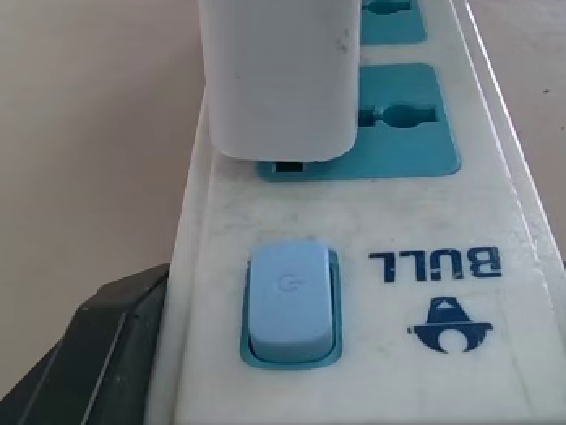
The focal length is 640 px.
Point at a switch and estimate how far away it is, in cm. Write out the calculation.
Position in the image: (289, 274)
Edges: (248, 302), (333, 302)
Apparent size = 333 - 248 = 85 px
Physical size ≈ 1.1 cm
Distance from the camera = focal length × physical size / apparent size = 640 × 1.1 / 85 = 8.3 cm
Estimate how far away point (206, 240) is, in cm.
9.9
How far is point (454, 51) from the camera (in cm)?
13.2
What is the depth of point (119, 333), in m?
0.078
